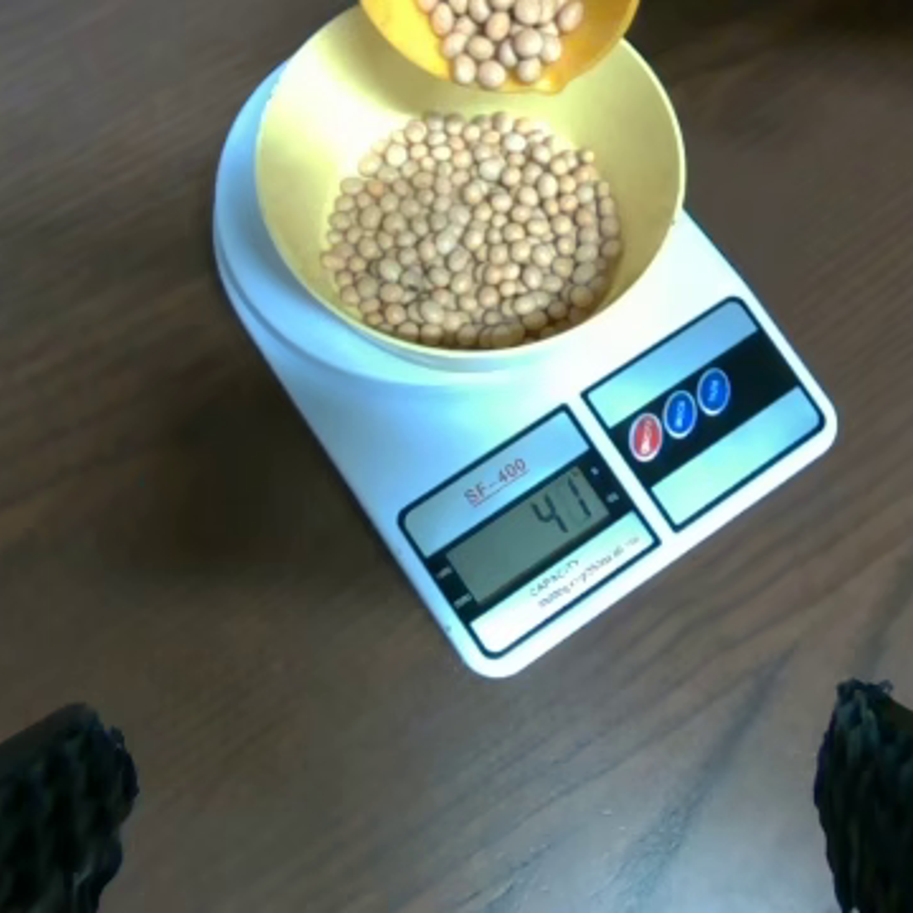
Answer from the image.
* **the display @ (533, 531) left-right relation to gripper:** right
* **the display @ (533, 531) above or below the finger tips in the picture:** above
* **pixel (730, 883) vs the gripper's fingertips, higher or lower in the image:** lower
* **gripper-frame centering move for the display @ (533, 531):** 1.9 centimetres right, 6.6 centimetres down
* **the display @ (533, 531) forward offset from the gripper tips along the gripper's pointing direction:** 15.8 centimetres
